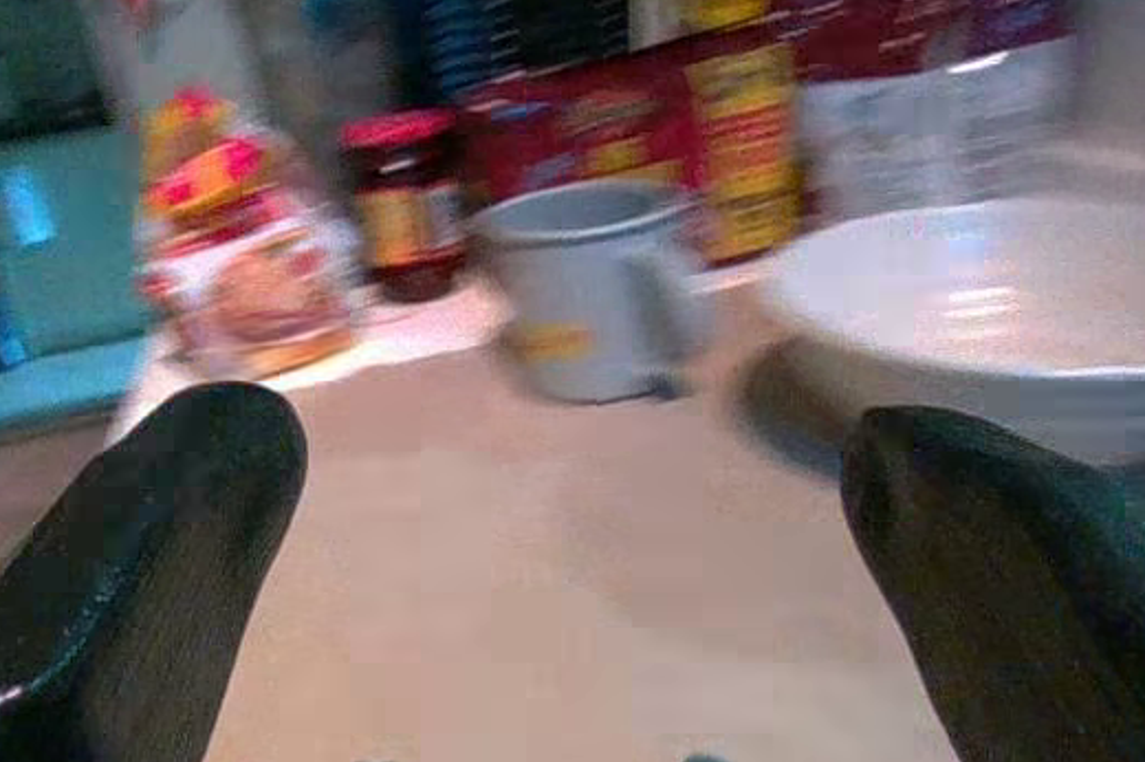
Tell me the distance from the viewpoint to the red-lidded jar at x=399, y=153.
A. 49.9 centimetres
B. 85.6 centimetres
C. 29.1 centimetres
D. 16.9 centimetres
A. 49.9 centimetres
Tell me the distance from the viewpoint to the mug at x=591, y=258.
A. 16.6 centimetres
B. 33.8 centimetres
B. 33.8 centimetres
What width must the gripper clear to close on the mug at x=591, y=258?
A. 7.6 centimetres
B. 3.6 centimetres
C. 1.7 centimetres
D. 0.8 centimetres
A. 7.6 centimetres
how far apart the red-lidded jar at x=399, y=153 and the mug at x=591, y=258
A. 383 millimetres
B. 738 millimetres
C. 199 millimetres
C. 199 millimetres
